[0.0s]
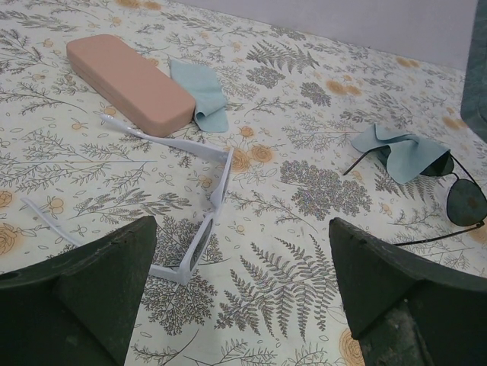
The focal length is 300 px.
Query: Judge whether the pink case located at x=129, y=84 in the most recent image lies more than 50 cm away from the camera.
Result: No
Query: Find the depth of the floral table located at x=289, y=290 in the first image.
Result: 28.9 cm
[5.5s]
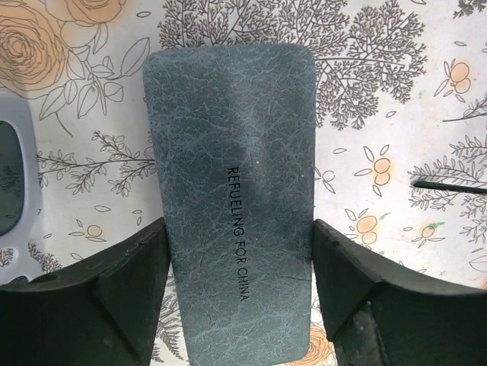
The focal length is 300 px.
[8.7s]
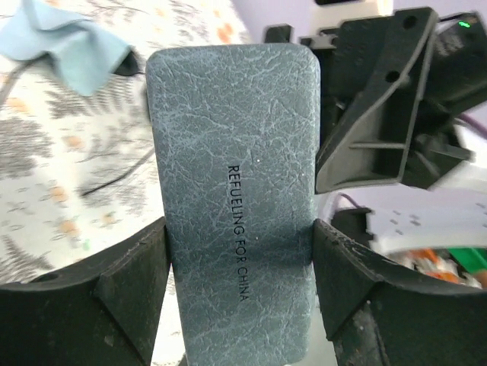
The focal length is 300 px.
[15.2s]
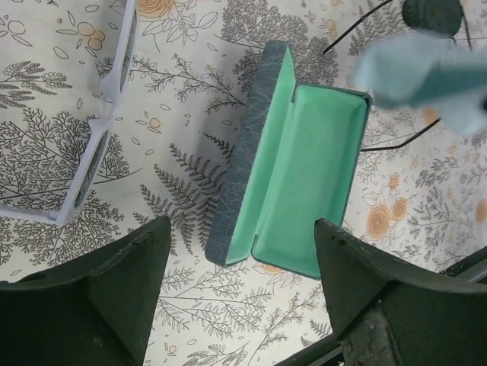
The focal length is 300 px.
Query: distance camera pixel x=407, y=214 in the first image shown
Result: 40.2 cm
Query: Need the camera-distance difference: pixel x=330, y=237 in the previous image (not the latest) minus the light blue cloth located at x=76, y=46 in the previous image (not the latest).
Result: -20.6 cm
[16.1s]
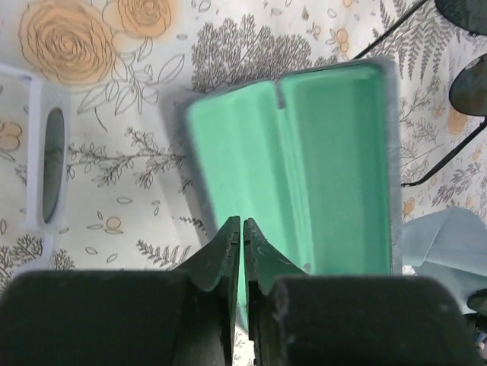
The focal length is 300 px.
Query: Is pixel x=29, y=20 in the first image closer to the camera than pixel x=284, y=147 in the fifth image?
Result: No
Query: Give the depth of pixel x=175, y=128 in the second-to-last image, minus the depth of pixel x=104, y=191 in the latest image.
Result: 6.4 cm
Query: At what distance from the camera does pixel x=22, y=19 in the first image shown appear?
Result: 39.4 cm
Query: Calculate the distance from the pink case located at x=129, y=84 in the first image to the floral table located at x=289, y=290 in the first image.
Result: 28.6 cm
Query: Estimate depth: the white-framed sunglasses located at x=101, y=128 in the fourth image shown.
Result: 16.7 cm
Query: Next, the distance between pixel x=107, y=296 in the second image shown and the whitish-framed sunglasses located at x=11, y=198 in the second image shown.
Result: 10.6 cm
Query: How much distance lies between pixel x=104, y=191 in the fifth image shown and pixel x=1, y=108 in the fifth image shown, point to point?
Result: 5.8 cm
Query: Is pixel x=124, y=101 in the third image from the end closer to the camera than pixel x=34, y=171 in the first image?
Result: No
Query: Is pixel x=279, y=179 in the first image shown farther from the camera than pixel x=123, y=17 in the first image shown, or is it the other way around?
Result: Pixel x=123, y=17 in the first image shown
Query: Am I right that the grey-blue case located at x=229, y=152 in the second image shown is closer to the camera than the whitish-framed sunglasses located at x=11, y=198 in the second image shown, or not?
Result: Yes
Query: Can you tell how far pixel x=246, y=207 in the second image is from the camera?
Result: 12.7 cm
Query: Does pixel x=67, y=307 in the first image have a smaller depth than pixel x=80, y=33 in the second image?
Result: Yes
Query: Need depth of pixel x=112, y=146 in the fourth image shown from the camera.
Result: 20.5 cm
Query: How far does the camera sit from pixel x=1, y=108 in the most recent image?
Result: 13.2 cm
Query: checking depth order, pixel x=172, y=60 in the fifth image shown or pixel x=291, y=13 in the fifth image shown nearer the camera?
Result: Pixel x=172, y=60 in the fifth image shown
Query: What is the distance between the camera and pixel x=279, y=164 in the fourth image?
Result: 25.8 cm
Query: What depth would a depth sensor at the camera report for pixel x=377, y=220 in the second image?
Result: 17.8 cm
